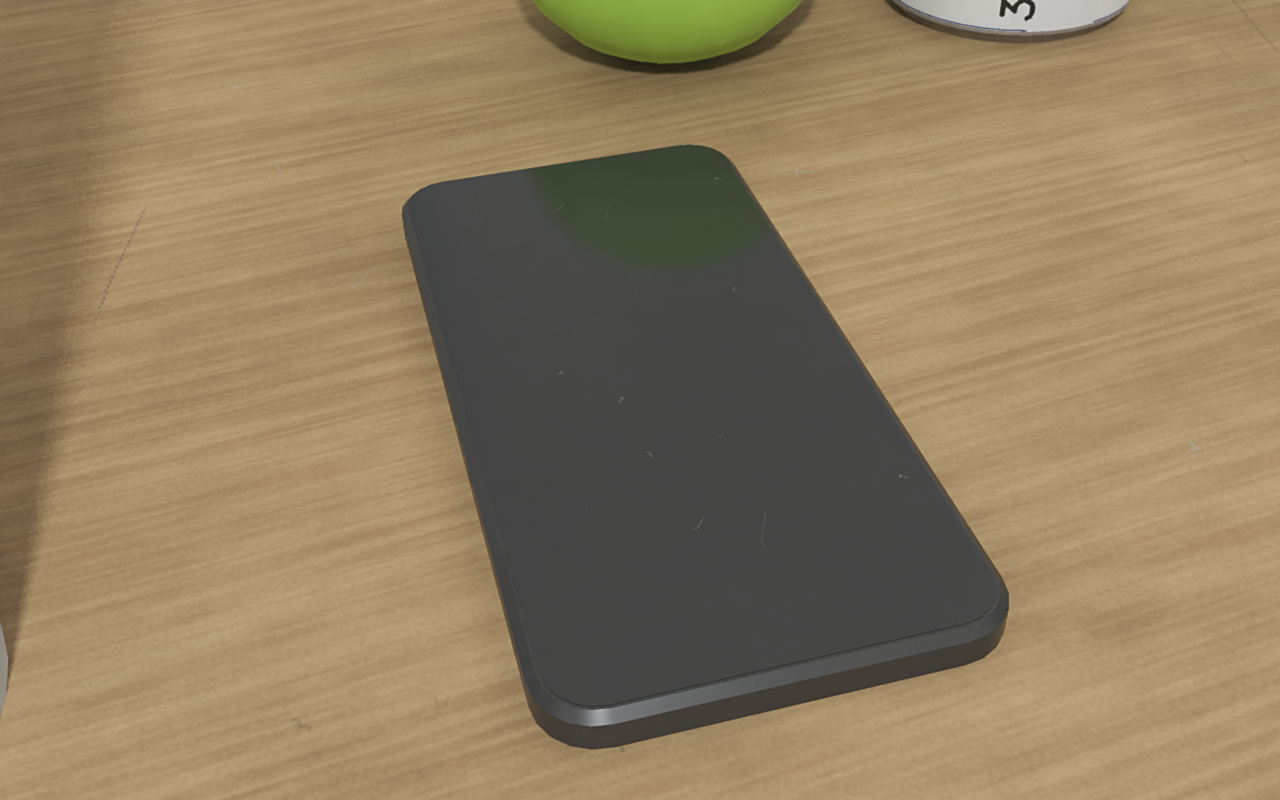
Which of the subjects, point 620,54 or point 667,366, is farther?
point 620,54

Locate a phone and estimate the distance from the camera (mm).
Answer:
[681, 454], 231 mm

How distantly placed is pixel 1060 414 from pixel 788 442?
52 mm

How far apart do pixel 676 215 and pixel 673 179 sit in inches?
0.56

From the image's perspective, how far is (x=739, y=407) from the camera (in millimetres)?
240

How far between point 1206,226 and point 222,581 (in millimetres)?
206

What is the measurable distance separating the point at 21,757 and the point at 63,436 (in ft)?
0.23

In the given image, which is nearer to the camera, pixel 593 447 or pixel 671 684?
pixel 671 684

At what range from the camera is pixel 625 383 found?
24.6 centimetres

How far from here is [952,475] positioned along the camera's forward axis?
23.8cm

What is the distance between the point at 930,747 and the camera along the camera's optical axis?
195 mm

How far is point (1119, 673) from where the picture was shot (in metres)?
0.20

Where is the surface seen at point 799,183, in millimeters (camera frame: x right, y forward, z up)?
(35, 313, 47)

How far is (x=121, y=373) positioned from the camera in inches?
10.44

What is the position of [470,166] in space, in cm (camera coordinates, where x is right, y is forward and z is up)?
(-3.8, 32.2, 5.3)

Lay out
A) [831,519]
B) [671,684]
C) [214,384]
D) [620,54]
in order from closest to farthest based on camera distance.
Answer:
[671,684] → [831,519] → [214,384] → [620,54]

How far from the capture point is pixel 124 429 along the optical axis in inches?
9.94

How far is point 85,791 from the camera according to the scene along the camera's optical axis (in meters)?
0.19
